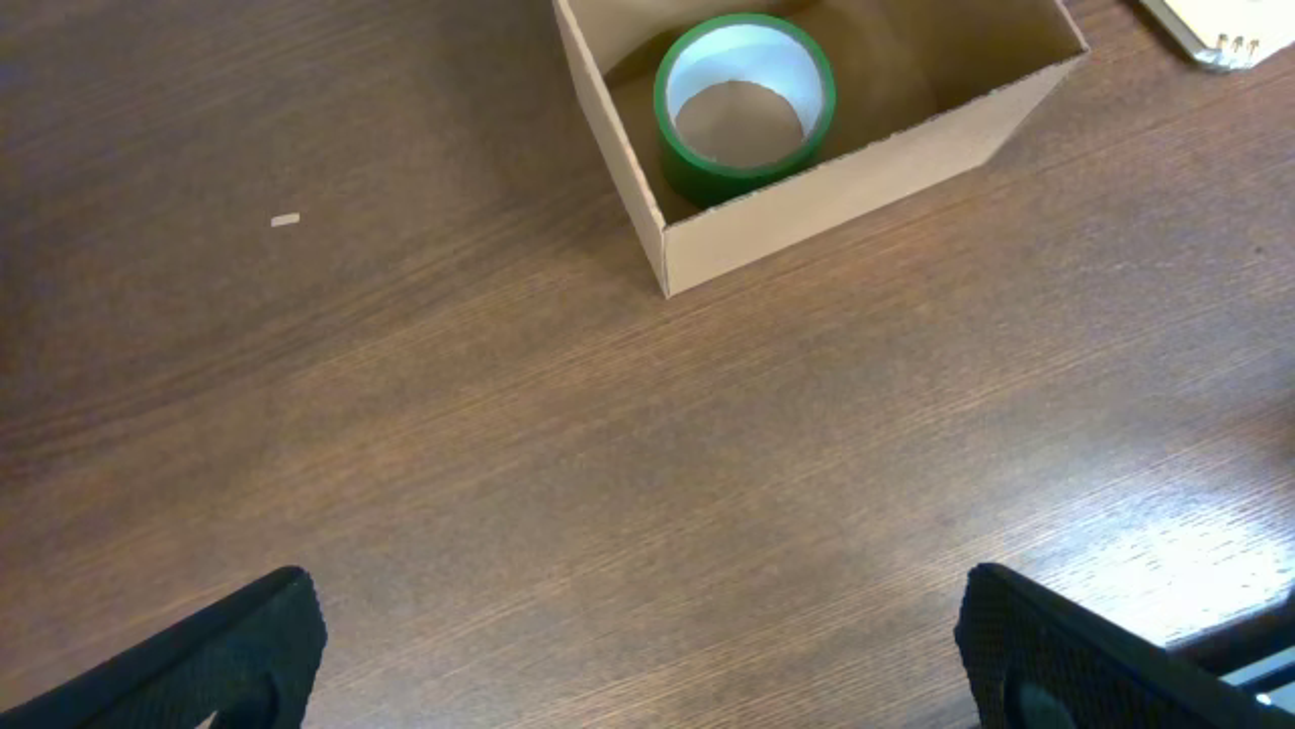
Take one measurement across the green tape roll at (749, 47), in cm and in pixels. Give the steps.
True span: about 9.0 cm
Edge pixels: (659, 132), (830, 68)
Span in pixels = sqrt((830 - 659)^2 + (132 - 68)^2) = 183 px
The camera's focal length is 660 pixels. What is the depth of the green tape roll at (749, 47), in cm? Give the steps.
Depth = focal length * true span / span in pixels = 660 * 9.0 / 183 = 32.5 cm
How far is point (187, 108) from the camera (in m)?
0.40
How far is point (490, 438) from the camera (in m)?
0.36
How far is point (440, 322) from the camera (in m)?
0.37
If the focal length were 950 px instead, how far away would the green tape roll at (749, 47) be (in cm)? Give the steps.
Depth = focal length * true span / span in pixels = 950 * 9.0 / 183 = 46.7 cm
